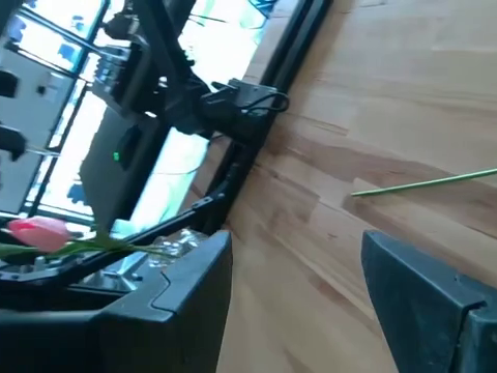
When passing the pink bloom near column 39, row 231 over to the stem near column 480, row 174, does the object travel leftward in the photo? No
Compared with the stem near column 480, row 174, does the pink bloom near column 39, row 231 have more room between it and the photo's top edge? Yes
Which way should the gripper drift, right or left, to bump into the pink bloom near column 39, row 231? Left
